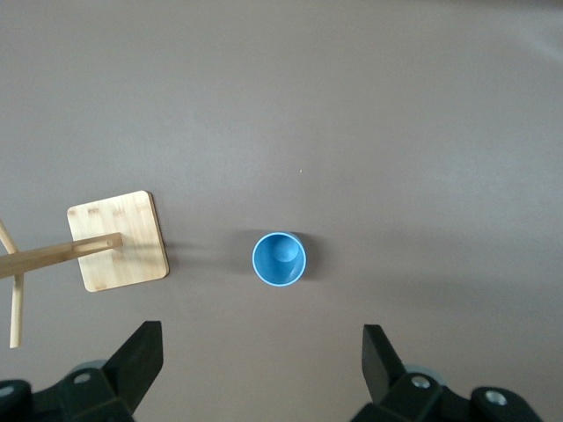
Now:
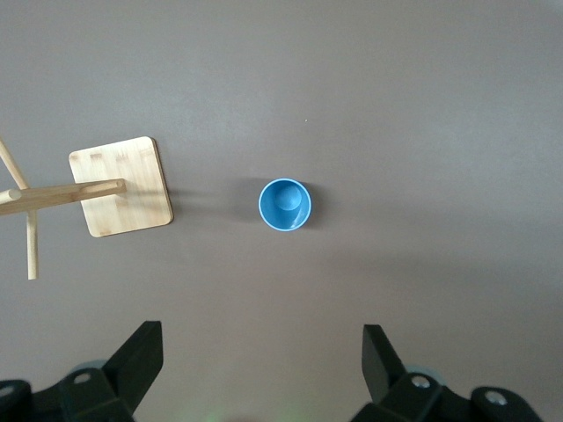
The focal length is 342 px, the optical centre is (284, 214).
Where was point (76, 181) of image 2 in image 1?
[73, 237]
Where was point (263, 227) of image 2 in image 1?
[259, 280]
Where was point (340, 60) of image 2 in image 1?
[333, 111]
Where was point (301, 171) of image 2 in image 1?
[297, 222]
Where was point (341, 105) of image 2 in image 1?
[336, 155]
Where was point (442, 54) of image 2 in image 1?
[434, 103]
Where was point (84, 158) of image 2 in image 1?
[82, 213]
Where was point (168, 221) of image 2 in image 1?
[164, 274]
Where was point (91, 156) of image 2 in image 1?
[89, 210]
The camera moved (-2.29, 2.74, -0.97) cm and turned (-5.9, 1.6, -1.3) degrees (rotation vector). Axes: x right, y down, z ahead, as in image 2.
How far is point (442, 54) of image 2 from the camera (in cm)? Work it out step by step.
In image 1: (434, 103)
Lens distortion: small
Corrected for the turn = (434, 103) rotated by (5.9, -1.6, 1.3) degrees = (431, 68)
Shift in y = 68 - 54 = 14 px
Pixels from centre = 68 - 214 = -146 px
Depth = (focal length × move down - pixels from centre × move ahead) / shift = (342 × 2.74 - (-146) × (-0.97)) / 14 = (937.08 - 141.62) / 14 = 795.46 / 14 = 56.8 cm
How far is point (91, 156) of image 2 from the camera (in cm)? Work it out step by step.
In image 1: (89, 210)
Lens distortion: small
Corrected for the turn = (89, 210) rotated by (5.9, -1.6, 1.3) degrees = (75, 170)
Shift in x = 75 - 91 = -16 px
Pixels from centre = 75 - 284 = -209 px
Depth = (focal length × move right - pixels from centre × move ahead) / shift = (342 × (-2.29) - (-209) × (-0.97)) / (-16) = (-783.18 - 202.73) / (-16) = -985.91 / (-16) = 61.6 cm
